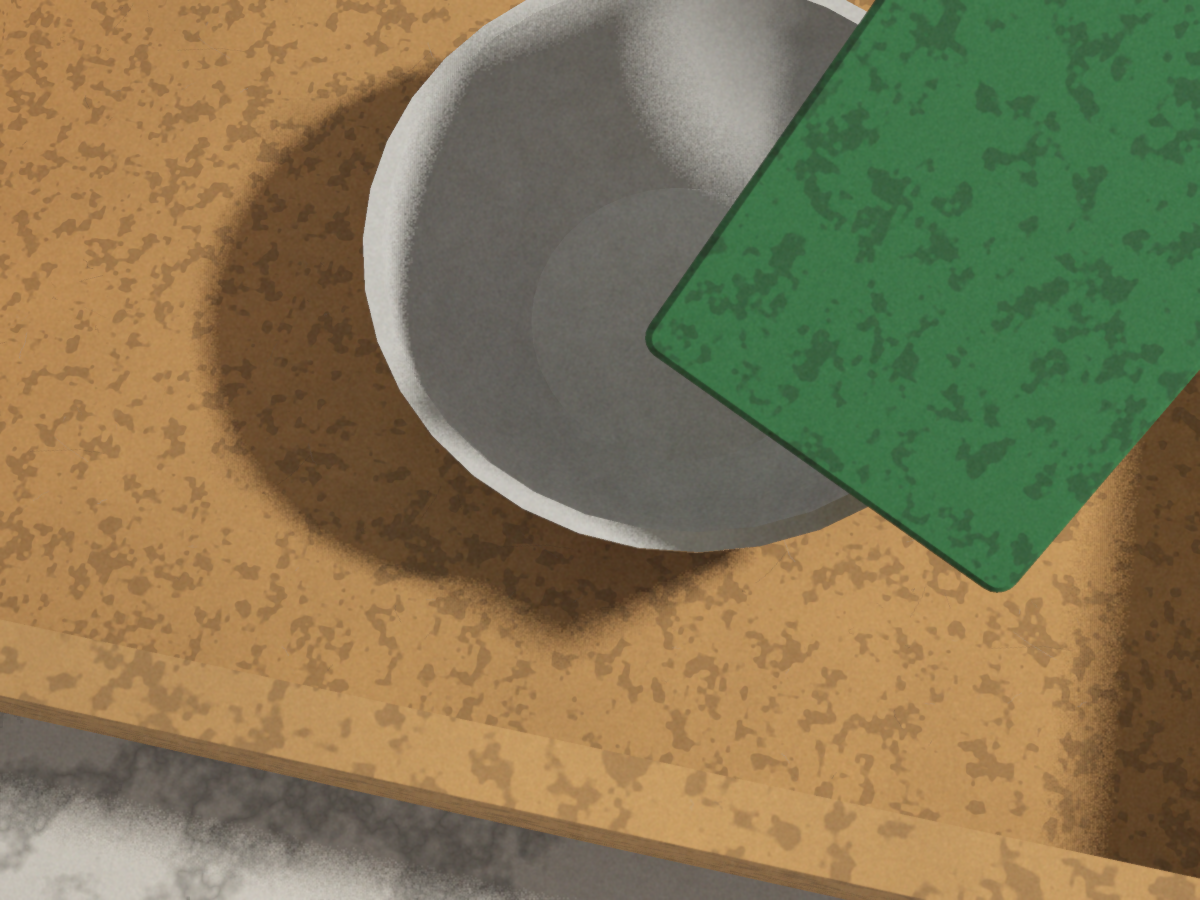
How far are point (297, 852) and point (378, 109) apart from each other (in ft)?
0.458

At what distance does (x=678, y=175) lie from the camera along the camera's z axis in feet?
0.805

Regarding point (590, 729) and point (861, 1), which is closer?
point (590, 729)

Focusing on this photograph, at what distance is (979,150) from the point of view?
0.494 ft

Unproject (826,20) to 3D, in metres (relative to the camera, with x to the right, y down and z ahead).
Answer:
(0.038, -0.073, 0.221)

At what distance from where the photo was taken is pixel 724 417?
232 mm

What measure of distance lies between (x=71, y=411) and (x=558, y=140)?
0.333ft

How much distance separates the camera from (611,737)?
0.218 metres

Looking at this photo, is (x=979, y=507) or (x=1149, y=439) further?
(x=1149, y=439)

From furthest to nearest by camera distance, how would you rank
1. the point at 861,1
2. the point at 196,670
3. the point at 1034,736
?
1. the point at 861,1
2. the point at 1034,736
3. the point at 196,670

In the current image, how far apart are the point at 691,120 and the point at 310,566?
106 millimetres

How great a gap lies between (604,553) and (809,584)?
0.118 feet

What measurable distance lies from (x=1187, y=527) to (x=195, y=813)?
0.177m

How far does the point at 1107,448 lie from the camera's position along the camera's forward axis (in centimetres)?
15.6

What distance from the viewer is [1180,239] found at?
14.9cm

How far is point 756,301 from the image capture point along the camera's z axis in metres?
0.159

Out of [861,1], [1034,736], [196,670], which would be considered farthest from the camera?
[861,1]

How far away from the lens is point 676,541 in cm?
19.1

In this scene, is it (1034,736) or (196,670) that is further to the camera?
(1034,736)

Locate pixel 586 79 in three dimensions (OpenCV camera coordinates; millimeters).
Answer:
(-2, -66, 234)

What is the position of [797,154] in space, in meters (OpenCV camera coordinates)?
(0.023, -0.035, 0.154)

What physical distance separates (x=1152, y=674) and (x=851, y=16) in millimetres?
121

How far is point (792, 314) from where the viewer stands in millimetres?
159
